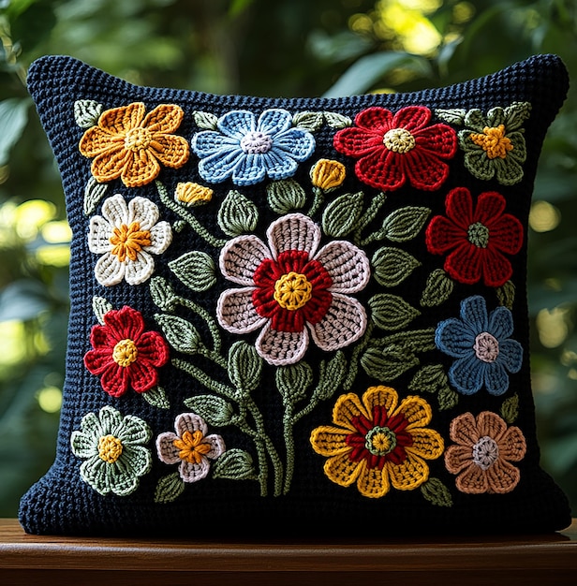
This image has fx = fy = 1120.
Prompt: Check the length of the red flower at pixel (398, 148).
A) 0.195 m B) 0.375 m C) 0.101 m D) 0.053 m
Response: C)

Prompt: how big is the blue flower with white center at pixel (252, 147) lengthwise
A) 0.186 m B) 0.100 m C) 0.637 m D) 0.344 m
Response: B)

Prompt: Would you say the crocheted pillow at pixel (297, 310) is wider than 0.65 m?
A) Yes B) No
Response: B)

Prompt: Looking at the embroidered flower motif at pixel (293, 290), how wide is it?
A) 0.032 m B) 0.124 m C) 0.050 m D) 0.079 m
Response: B)

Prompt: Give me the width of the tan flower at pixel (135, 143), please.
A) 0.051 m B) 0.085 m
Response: B)

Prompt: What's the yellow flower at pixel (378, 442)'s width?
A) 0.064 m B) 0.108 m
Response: B)

